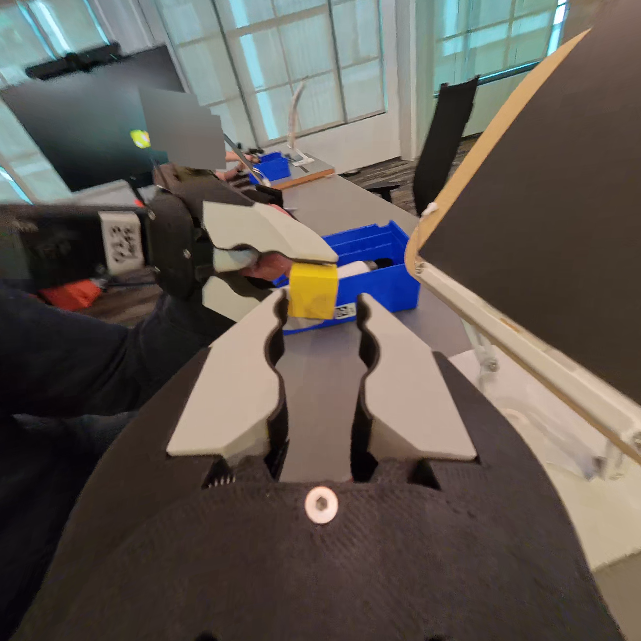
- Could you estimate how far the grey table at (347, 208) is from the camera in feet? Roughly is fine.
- Somewhere near 4 feet.
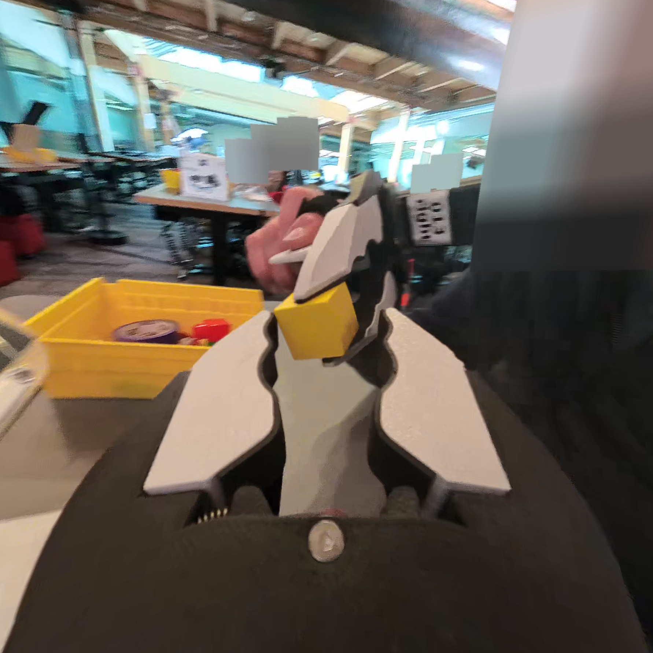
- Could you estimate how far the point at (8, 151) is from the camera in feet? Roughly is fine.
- Somewhere near 8 feet.
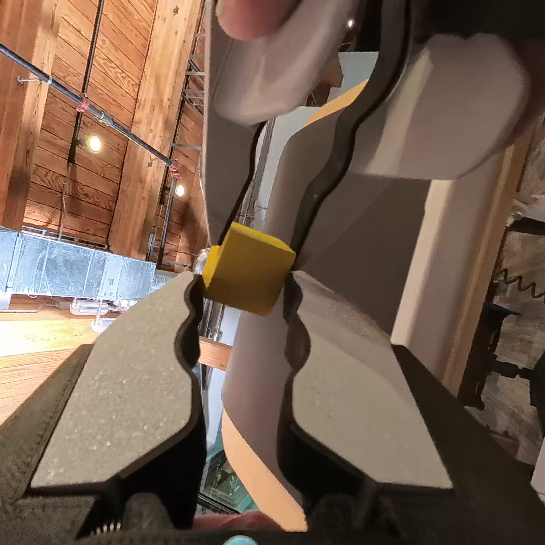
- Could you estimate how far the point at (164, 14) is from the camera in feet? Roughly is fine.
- Somewhere near 11 feet.
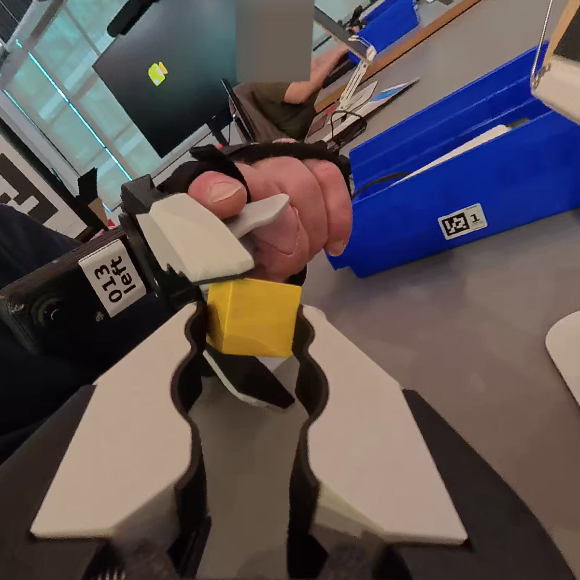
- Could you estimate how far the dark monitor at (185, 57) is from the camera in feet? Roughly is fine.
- Somewhere near 12 feet.
